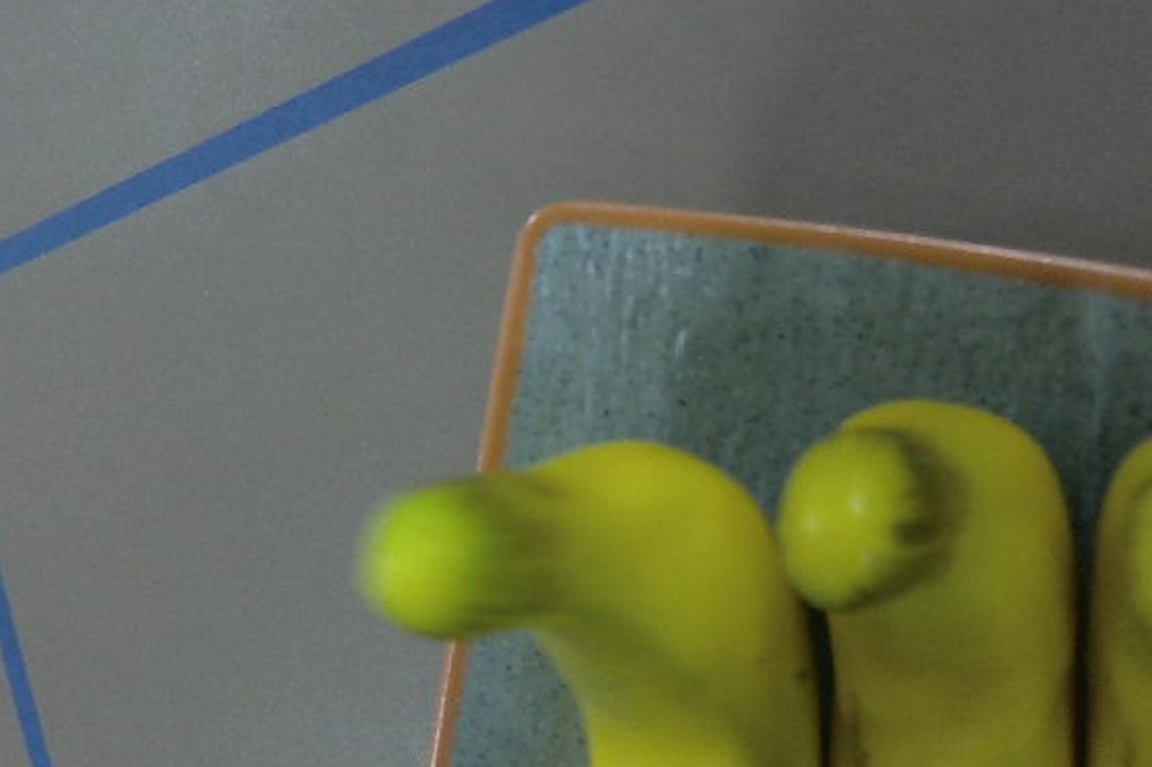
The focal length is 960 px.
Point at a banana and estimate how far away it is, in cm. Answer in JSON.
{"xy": [924, 532], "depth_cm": 11.4}
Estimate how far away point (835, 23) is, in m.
0.205
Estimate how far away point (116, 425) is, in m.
0.299
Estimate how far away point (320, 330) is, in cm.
26.5
